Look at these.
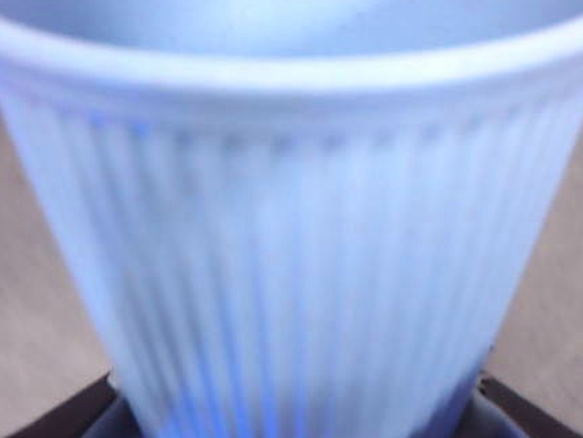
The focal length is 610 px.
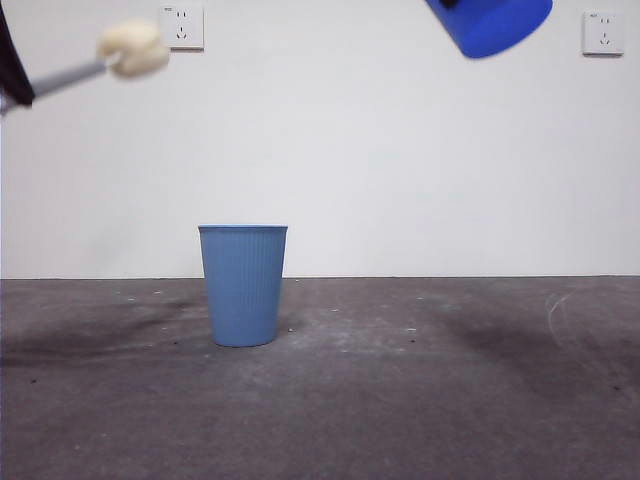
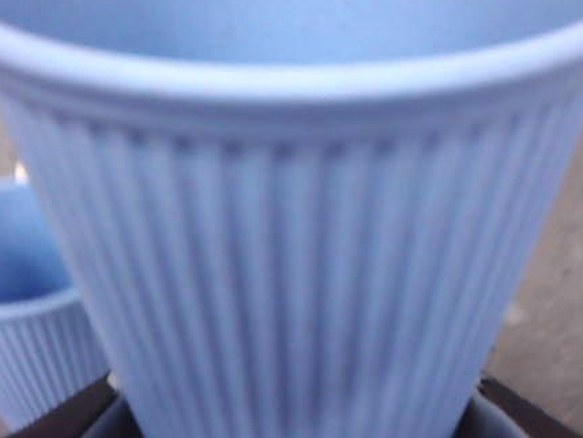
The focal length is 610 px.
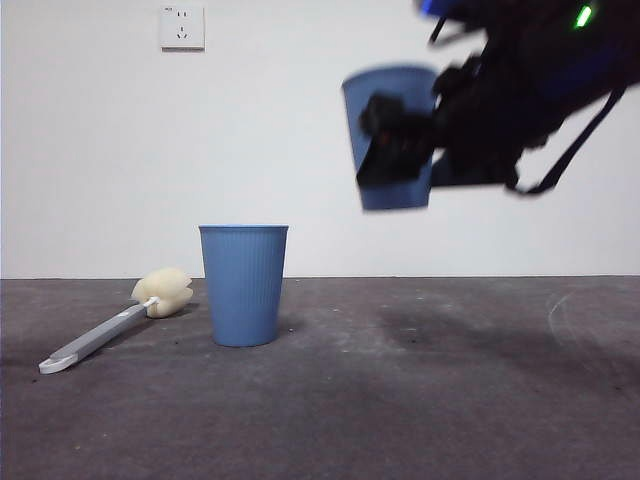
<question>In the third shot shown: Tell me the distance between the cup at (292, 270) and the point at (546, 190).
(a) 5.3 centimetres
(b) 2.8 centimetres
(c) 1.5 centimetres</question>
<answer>b</answer>
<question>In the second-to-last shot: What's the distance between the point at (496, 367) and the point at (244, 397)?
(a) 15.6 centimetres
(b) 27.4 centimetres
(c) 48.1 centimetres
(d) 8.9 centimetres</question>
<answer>b</answer>
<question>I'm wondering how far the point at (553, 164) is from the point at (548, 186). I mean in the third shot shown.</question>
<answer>0.4 centimetres</answer>
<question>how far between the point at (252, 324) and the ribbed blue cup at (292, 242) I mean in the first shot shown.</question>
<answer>1.3 centimetres</answer>
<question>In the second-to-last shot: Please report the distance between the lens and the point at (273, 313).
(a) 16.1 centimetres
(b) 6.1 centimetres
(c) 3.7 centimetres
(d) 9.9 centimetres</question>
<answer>b</answer>
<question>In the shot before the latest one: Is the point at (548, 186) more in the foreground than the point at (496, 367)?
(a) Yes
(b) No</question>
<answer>a</answer>
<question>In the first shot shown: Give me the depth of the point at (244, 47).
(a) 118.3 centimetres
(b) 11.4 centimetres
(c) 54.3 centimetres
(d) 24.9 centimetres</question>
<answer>b</answer>
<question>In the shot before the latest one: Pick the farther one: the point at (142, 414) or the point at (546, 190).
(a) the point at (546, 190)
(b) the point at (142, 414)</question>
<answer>b</answer>
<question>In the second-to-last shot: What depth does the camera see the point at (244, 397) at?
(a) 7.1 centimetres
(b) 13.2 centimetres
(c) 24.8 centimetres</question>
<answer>a</answer>
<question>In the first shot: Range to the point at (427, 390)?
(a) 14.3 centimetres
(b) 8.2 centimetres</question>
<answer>b</answer>
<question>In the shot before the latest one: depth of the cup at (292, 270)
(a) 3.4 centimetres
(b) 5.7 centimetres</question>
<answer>b</answer>
